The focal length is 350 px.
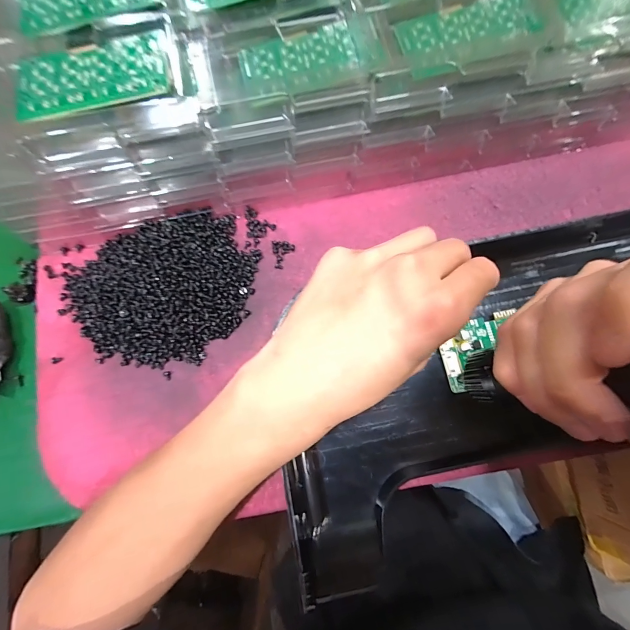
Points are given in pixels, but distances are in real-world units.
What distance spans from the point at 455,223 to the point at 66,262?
307 mm

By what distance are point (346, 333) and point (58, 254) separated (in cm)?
25.0

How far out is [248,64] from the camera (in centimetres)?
23.5

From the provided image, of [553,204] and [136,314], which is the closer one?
[136,314]

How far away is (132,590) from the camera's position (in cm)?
18.6

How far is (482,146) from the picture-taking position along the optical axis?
0.270 m

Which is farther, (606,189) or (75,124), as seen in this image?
(606,189)

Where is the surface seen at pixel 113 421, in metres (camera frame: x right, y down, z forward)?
(-0.143, 0.076, 0.246)

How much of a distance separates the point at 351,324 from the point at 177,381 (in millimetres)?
157

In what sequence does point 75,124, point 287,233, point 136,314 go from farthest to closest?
point 287,233 > point 136,314 > point 75,124

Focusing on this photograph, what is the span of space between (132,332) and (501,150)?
0.319m

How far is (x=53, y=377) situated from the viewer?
0.248 m

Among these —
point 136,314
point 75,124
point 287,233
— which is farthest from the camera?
point 287,233

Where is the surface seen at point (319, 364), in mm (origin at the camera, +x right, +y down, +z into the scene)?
(2, 23, 159)

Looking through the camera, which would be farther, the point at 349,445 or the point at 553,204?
the point at 553,204

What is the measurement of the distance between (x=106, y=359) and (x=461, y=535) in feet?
1.242

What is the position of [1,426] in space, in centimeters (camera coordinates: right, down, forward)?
(-22.8, 8.1, 25.2)

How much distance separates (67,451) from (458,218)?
1.110ft

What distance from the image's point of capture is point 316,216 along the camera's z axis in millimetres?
280

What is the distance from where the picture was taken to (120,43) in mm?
215

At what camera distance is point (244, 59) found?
0.236 m

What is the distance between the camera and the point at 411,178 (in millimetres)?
284

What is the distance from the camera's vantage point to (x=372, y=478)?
0.759 ft
